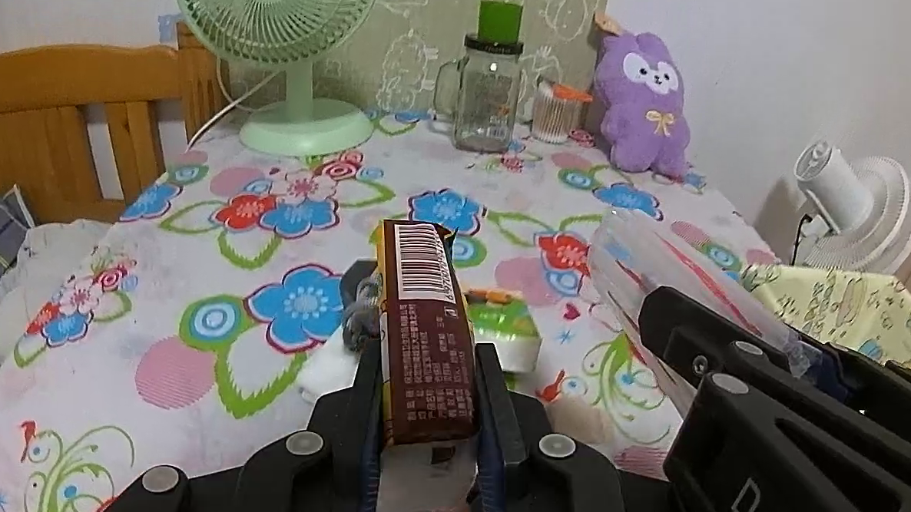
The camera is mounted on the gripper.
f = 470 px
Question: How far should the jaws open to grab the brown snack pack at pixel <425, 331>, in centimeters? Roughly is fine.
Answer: 2cm

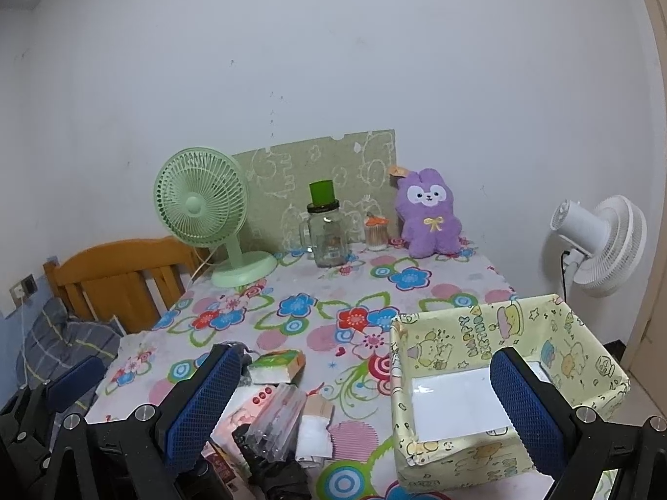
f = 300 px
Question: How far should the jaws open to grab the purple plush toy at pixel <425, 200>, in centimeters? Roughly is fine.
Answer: 12cm

